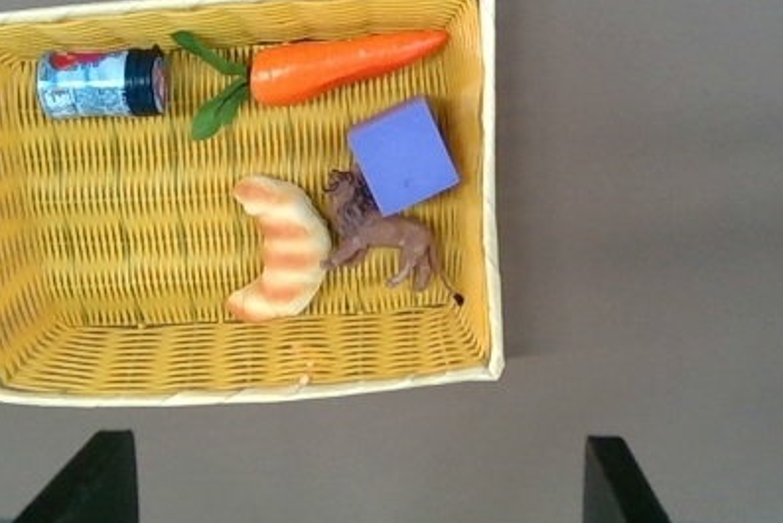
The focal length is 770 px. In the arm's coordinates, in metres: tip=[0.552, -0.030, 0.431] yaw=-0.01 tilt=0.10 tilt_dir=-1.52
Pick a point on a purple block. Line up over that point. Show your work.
Purple block: at (399, 147)
Going straight down, the gripper lands at: (393, 147)
Gap right in the image ≈ 0.004 m
Gap up in the image ≈ 0.000 m
Image right, in the arm's axes = (cos(yaw), sin(yaw)) = (cos(-0.01), sin(-0.01)) = (1.000, -0.010)
Image up, in the arm's axes = (-sin(yaw), cos(yaw)) = (0.010, 1.000)
Move = gap right × image right + gap up × image up = 0.004 × (1.000, -0.010) + 0.000 × (0.010, 1.000) = (0.004, 0.000) m
Goal = tip + move = (0.552, -0.030) + (0.004, 0.000) = (0.556, -0.030) m
Distance to move = √(0.004² + 0.000²) = 0.004 m
Lined up before moving (within 0.02 m)? 0.004 < 0.02, so yes
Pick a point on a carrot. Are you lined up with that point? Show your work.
Carrot: at (288, 74)
Going straight down, the gripper lands at: (393, 147)
Gap right in the image ≈ -0.071 m
Gap up in the image ≈ 0.049 m
Image right, in the arm's axes = (cos(yaw), sin(yaw)) = (cos(-0.01), sin(-0.01)) = (1.000, -0.010)
Image up, in the arm's axes = (-sin(yaw), cos(yaw)) = (0.010, 1.000)
Move = gap right × image right + gap up × image up = -0.071 × (1.000, -0.010) + 0.049 × (0.010, 1.000) = (-0.071, 0.050) m
Goal = tip + move = (0.552, -0.030) + (-0.071, 0.050) = (0.481, 0.020) m
Distance to move = √((-0.071)² + 0.050²) = 0.087 m
Lined up (within 0.02 m)? 0.087 ≥ 0.02, so no
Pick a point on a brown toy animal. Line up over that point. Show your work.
Brown toy animal: at (363, 229)
Going straight down, the gripper lands at: (393, 147)
Gap right in the image ≈ -0.023 m
Gap up in the image ≈ -0.066 m
Image right, in the arm's axes = (cos(yaw), sin(yaw)) = (cos(-0.01), sin(-0.01)) = (1.000, -0.010)
Image up, in the arm's axes = (-sin(yaw), cos(yaw)) = (0.010, 1.000)
Move = gap right × image right + gap up × image up = -0.023 × (1.000, -0.010) + (-0.066) × (0.010, 1.000) = (-0.024, -0.066) m
Goal = tip + move = (0.552, -0.030) + (-0.024, -0.066) = (0.528, -0.096) m
Distance to move = √((-0.024)² + (-0.066)²) = 0.070 m
Lined up before moving (within 0.02 m)? 0.070 ≥ 0.02, so no
